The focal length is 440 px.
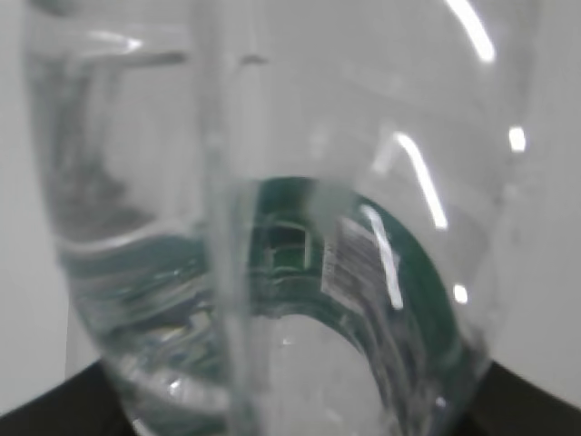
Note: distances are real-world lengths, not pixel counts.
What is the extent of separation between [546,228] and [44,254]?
0.388 metres

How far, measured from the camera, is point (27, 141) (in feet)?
1.200

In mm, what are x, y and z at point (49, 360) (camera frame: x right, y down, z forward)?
(-208, 135, 384)

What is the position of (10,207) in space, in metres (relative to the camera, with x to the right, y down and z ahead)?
(-0.214, 0.004, 0.341)

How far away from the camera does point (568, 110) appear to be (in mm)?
290

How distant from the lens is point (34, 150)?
0.364 meters

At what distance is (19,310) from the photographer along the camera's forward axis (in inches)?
13.67

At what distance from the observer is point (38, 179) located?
0.370 m

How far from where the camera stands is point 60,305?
1.335 ft

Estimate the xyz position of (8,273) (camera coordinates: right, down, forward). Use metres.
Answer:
(-0.212, 0.054, 0.335)

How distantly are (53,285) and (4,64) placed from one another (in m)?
0.187

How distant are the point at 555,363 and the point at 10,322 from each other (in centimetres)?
37.4

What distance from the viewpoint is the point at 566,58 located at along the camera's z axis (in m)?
0.297

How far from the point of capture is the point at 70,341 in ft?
1.283

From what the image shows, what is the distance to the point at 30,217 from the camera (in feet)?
1.204

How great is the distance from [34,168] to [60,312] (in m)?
0.132
